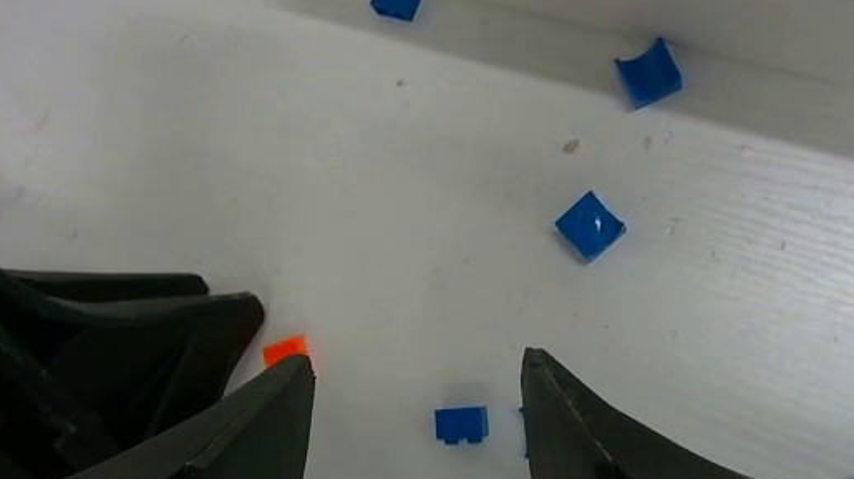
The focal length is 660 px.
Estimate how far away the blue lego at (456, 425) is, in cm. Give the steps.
True size ≈ 1.8 cm
Opposite edges: (435, 425), (488, 425)
Size in the image = 488 - 435 = 53 px
Depth = focal length × true size / size in the image = 660 × 1.8 / 53 = 22.4 cm
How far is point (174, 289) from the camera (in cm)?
24.2
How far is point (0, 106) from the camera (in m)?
0.322
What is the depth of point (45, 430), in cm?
16.2
